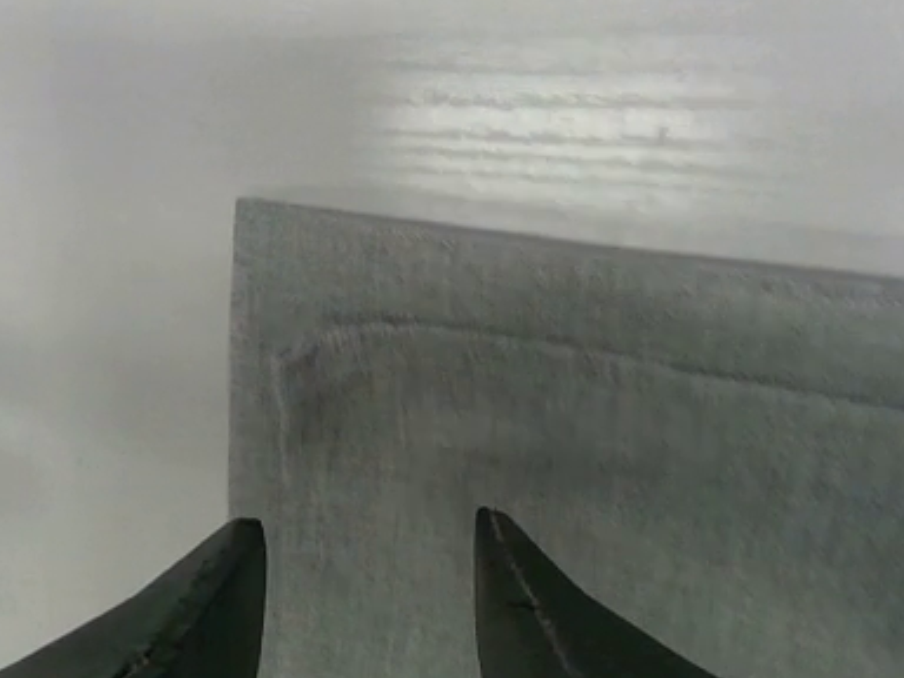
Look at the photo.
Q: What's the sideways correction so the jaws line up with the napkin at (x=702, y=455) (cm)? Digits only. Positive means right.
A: 6.0
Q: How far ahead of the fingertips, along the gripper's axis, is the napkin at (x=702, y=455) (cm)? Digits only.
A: 2.2
